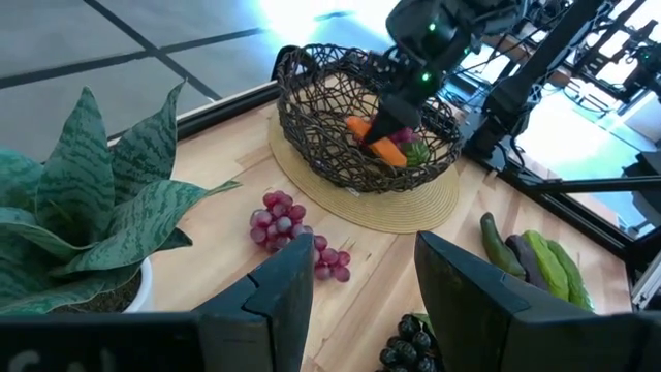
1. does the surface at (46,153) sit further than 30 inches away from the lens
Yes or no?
yes
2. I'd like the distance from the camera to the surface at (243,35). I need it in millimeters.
2505
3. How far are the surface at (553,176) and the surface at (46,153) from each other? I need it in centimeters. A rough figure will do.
174
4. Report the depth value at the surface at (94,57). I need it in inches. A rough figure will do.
70
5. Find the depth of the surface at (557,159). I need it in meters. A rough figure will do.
2.83
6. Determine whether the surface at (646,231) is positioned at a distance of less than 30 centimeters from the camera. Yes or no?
no
